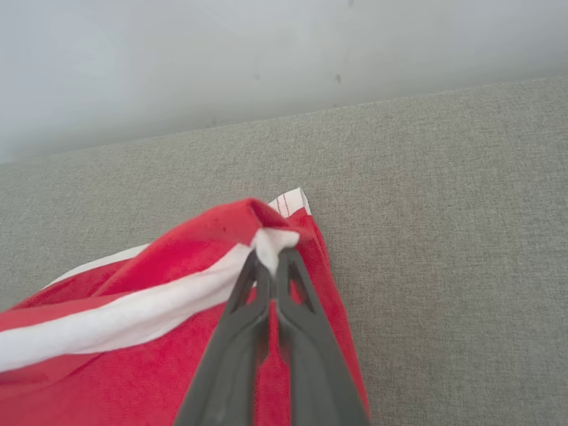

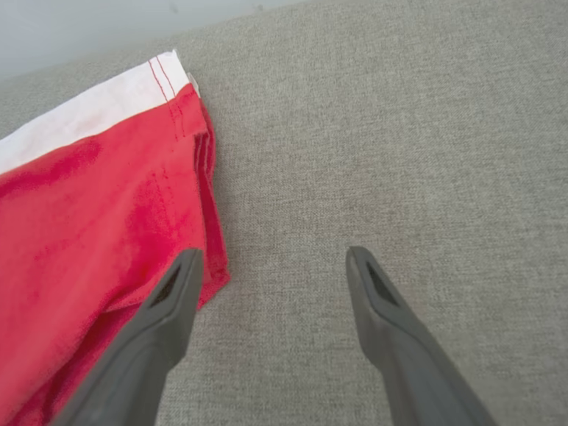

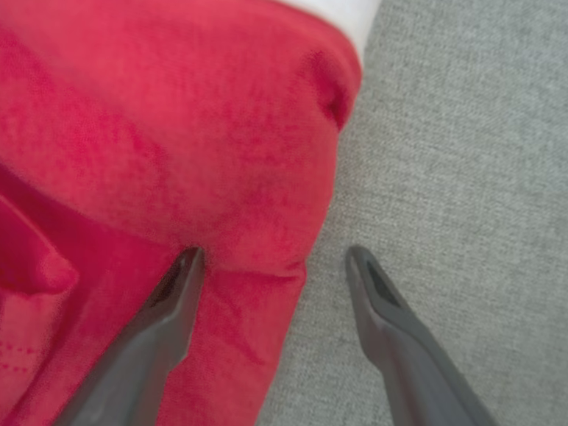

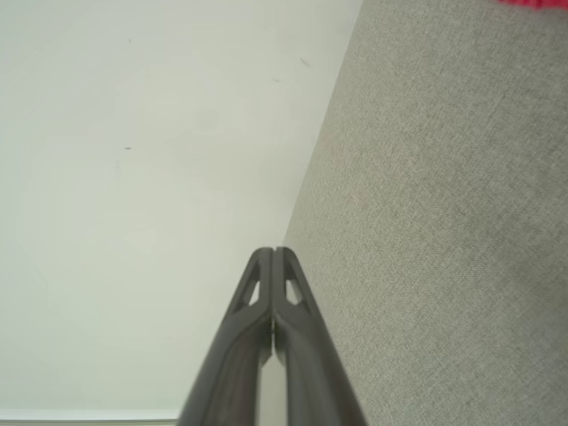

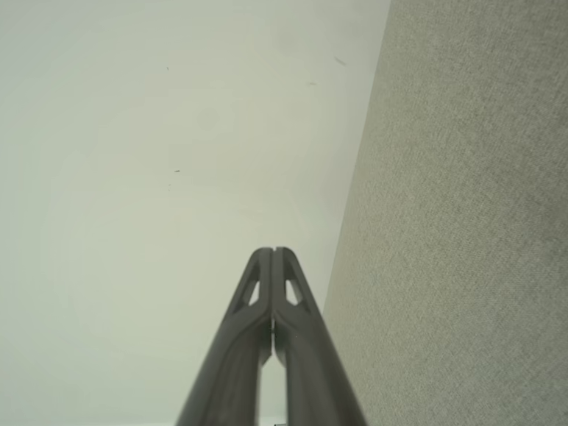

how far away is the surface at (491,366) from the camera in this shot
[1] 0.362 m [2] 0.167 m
2
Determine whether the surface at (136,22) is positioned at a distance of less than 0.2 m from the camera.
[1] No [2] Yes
1
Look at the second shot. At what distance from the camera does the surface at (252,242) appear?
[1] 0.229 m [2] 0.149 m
2
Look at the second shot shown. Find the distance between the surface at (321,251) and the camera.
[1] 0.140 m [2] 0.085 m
1
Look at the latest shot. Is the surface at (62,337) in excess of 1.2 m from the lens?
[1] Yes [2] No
2
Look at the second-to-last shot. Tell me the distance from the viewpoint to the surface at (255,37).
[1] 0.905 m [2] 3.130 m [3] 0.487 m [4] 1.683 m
3
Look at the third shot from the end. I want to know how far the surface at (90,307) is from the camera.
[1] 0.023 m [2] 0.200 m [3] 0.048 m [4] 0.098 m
4
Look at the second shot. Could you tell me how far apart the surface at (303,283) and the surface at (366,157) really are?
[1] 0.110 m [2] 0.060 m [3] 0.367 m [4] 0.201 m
2
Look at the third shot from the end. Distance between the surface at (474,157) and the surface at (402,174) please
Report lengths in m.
0.020 m.
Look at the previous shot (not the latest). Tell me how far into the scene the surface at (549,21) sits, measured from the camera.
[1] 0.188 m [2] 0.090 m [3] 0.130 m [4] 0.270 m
3
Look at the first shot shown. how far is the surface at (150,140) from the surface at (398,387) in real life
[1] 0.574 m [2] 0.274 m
2
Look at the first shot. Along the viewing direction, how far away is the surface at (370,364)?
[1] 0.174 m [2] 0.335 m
1
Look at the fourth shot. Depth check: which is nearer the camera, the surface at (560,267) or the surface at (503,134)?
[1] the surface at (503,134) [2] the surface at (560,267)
2
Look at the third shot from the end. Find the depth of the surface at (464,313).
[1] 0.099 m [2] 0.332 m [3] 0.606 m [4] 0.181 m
1
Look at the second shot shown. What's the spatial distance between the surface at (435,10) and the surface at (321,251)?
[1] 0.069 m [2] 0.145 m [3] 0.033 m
2
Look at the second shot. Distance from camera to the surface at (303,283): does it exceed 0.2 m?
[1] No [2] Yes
1
